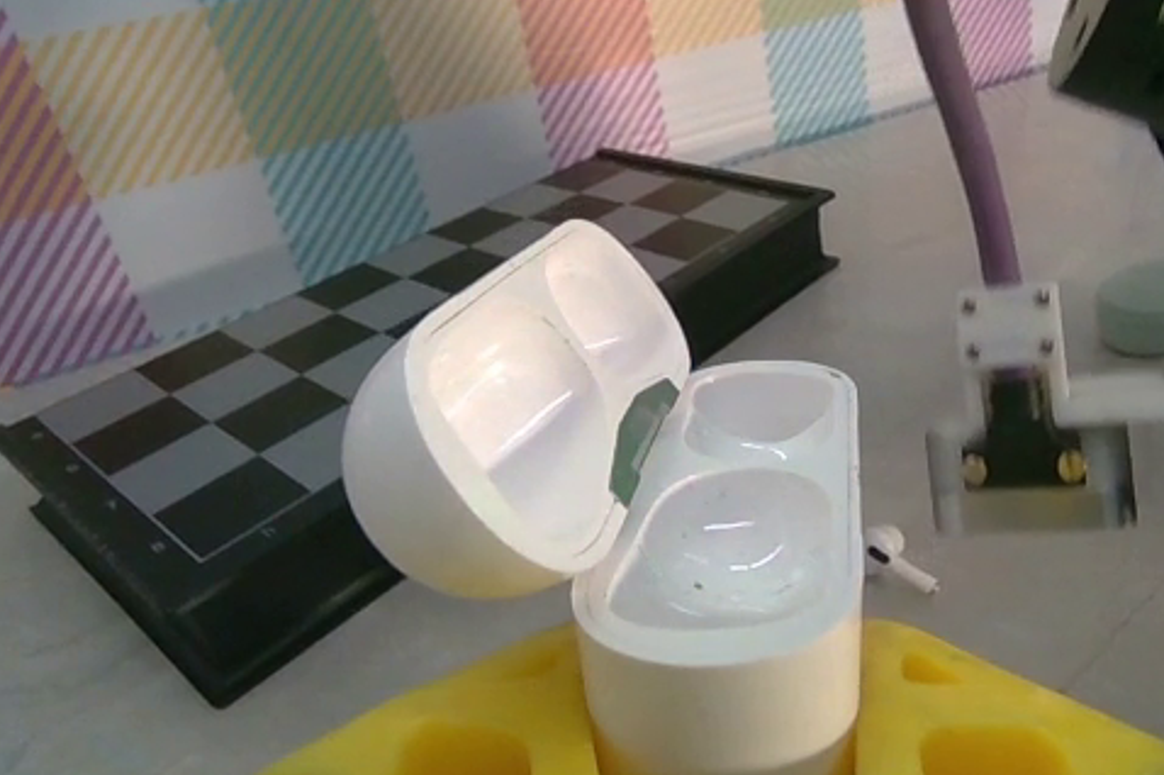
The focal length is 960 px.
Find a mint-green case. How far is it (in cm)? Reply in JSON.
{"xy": [1155, 305], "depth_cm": 40.6}
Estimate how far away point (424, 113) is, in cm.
60.1
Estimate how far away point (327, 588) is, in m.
0.328
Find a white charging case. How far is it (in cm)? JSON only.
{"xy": [707, 671], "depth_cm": 5.9}
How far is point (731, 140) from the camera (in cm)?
71.3
